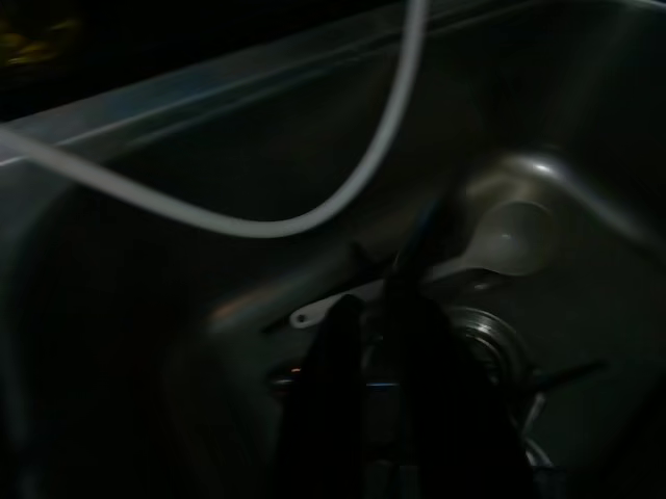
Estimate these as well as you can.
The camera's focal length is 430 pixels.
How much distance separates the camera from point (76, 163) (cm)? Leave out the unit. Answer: 15.4
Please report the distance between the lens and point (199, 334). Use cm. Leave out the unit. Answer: 33.2
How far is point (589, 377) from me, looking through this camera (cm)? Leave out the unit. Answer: 33.4
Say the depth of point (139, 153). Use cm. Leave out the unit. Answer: 20.0
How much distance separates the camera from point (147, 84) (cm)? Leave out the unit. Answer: 19.9
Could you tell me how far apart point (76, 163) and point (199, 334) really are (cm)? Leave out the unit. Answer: 20.4
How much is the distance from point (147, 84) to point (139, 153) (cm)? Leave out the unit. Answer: 3.3
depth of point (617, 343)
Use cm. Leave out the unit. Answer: 35.2
